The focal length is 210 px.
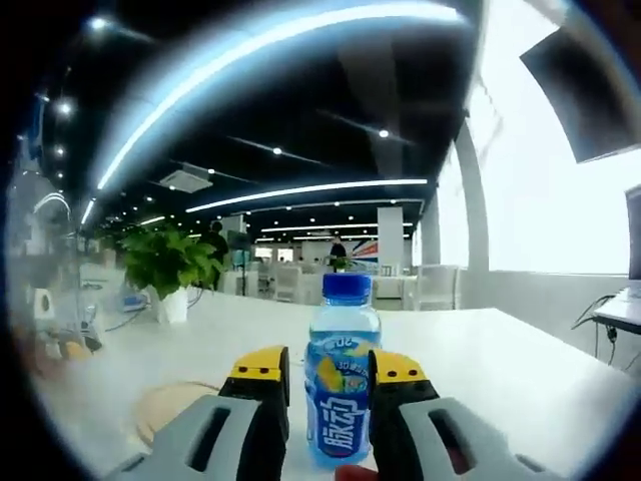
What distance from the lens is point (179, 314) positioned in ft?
1.803

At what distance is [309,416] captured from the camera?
155 mm

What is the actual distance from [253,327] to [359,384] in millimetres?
593

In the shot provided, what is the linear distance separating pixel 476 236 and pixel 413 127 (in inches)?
69.26

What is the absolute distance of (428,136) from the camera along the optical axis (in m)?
2.659

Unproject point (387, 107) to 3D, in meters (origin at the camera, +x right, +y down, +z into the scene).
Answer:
(0.745, -1.781, 2.213)

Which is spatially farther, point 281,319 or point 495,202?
point 495,202

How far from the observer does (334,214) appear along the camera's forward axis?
203.99 inches

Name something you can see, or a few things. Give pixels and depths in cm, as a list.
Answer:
- blue-capped Mizone bottle (341,376): 13.7 cm

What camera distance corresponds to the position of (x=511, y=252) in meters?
1.189

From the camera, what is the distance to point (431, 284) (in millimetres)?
1841

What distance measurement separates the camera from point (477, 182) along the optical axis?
185.6 cm

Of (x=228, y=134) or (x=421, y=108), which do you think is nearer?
(x=421, y=108)

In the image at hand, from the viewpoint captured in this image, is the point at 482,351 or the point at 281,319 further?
the point at 281,319

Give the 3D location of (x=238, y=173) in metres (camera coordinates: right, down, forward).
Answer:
(-1.691, -1.371, 3.561)

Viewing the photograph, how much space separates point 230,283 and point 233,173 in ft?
6.844

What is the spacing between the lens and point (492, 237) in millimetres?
1554

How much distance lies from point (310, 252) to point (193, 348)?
14.724 feet
